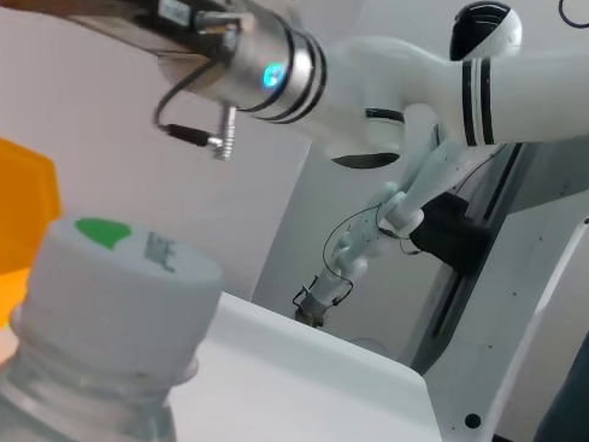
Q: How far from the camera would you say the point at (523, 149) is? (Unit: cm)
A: 199.3 centimeters
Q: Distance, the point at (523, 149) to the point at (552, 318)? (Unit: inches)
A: 41.2 inches
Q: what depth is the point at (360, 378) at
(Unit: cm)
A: 67.7 centimeters
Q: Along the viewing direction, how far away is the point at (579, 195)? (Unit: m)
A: 1.940 meters
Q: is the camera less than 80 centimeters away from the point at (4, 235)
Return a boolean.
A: true
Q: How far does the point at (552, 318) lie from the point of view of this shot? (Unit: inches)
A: 110.0 inches
